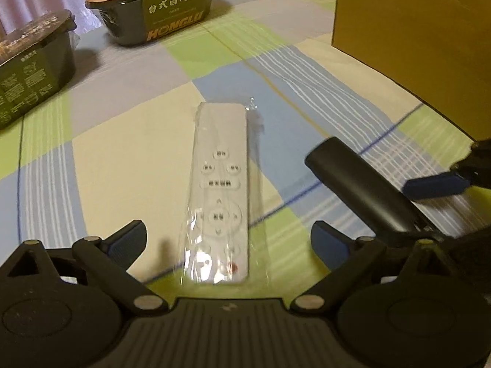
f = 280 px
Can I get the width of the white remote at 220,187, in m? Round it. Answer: It's about 0.04 m across.
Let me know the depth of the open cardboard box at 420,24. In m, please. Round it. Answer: 0.21 m or so.
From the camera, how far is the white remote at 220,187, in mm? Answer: The camera is 194 mm from the white remote at 220,187.
